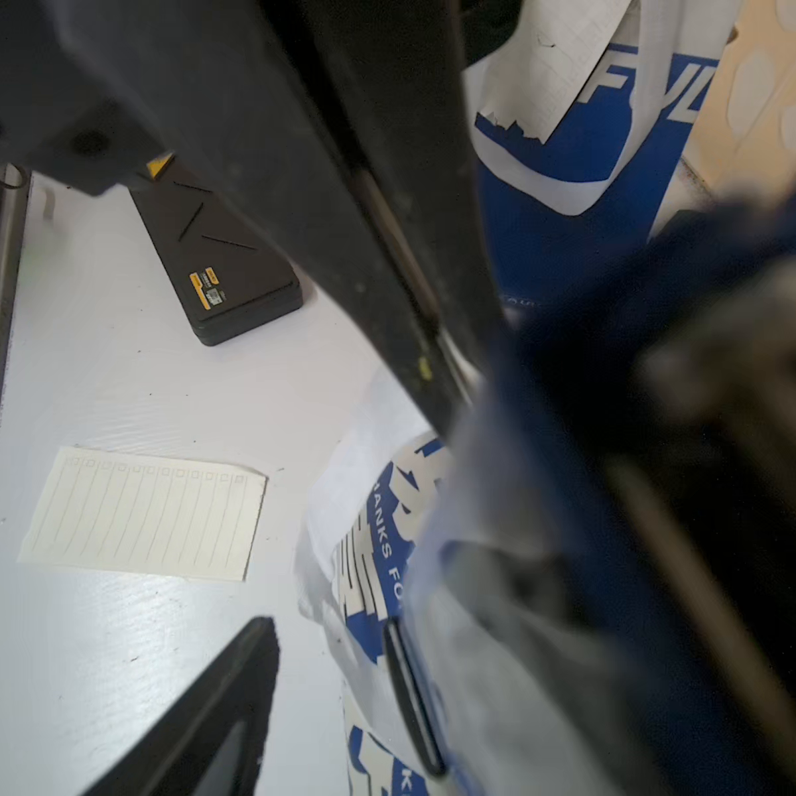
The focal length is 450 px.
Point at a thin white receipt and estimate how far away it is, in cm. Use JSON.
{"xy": [129, 512], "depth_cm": 30.0}
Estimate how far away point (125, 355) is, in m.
0.35
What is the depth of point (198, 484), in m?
0.31
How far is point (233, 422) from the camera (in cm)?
33.6
